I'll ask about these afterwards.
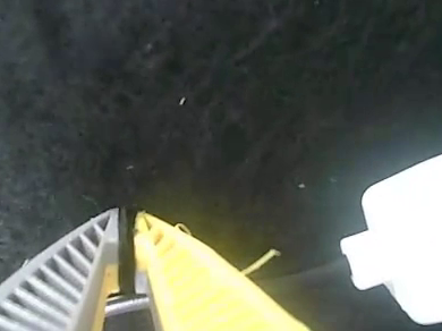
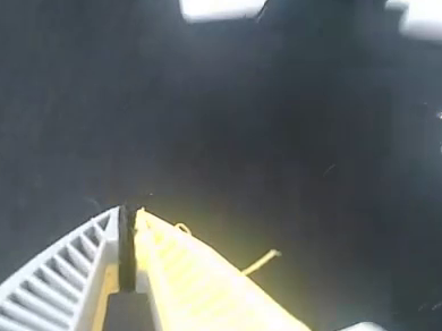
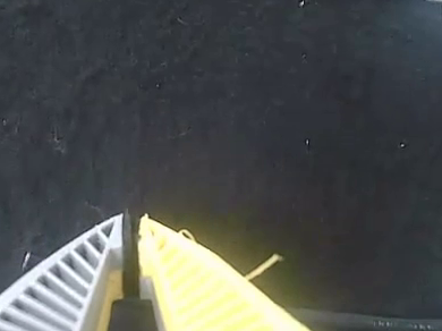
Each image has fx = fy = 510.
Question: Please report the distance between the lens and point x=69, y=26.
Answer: Depth: 7.1 inches.

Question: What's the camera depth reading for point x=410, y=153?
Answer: 7.1 inches.

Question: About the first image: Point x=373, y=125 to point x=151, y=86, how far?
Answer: Close to 1.8 inches.

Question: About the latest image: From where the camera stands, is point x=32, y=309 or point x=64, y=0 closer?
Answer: The closer one is point x=32, y=309.

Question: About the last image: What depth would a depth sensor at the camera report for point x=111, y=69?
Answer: Roughly 6.9 inches.

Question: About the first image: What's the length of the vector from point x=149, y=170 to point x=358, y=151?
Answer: Just about 1.7 inches.

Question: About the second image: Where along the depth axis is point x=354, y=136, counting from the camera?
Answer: 7.9 inches, roughly.

